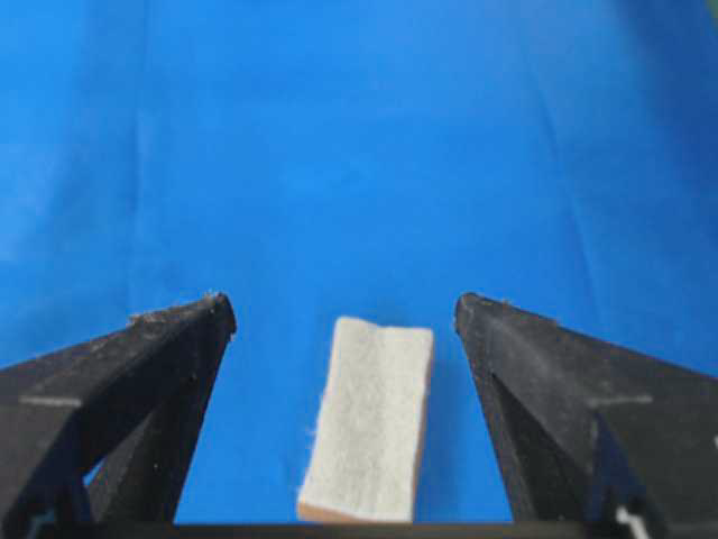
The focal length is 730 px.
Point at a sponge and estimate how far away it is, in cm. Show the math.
Position in the image: (370, 421)
Edge pixels: (317, 417), (423, 430)
Size in the image = √((423 − 317)² + (430 − 417)²) = 107 px
Real size ≈ 5.4 cm
Depth = focal length × real size / size in the image = 730 × 5.4 / 107 = 36.8 cm
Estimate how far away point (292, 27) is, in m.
0.57
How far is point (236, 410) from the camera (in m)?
0.40
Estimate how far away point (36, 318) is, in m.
0.43
